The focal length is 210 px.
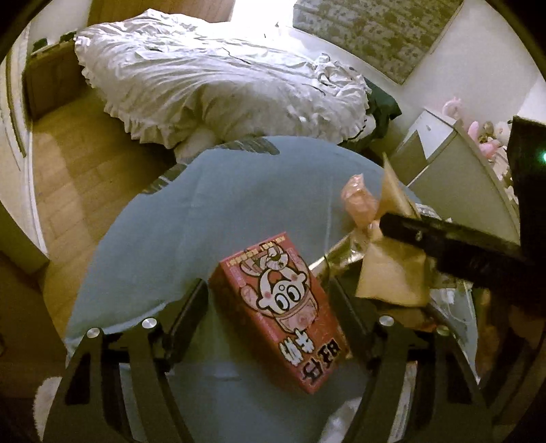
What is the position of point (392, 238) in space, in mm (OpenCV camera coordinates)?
(89, 8, 132)

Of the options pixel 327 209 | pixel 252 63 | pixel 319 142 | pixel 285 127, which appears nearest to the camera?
pixel 327 209

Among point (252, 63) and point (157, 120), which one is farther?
point (252, 63)

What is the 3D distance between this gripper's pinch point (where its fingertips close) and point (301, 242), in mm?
53

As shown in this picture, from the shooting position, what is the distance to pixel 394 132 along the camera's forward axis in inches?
55.58

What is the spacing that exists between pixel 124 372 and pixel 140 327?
0.04 meters

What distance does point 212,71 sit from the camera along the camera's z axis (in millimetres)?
433

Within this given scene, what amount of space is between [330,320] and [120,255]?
13.1 centimetres

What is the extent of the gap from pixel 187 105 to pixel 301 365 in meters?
0.45

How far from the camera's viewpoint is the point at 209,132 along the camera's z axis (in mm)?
401

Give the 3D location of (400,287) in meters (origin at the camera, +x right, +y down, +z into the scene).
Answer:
(0.088, 0.041, 0.117)

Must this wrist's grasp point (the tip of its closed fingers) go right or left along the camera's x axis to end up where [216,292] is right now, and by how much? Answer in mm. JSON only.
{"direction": "left", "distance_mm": 30}

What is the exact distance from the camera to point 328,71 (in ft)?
3.48

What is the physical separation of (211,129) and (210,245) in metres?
0.34

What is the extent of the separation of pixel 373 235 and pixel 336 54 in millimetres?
1949

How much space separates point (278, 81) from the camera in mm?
478

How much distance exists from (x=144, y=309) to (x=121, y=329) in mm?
19

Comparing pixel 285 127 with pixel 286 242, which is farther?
pixel 285 127

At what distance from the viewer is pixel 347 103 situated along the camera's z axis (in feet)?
2.44

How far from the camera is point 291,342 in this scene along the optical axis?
91 millimetres

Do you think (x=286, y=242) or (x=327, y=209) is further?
(x=327, y=209)

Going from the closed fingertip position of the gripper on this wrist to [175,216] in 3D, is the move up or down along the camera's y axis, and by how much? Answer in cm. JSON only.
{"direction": "up", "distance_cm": 4.2}

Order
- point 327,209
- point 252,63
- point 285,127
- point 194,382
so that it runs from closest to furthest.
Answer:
point 194,382
point 327,209
point 285,127
point 252,63

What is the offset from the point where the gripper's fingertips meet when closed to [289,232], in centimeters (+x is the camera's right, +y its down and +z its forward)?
(1.7, -3.0, 4.0)

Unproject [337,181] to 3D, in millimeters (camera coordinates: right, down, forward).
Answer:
(84, -56, 241)

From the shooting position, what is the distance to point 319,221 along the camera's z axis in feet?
0.63

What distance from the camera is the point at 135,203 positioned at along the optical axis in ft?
0.42
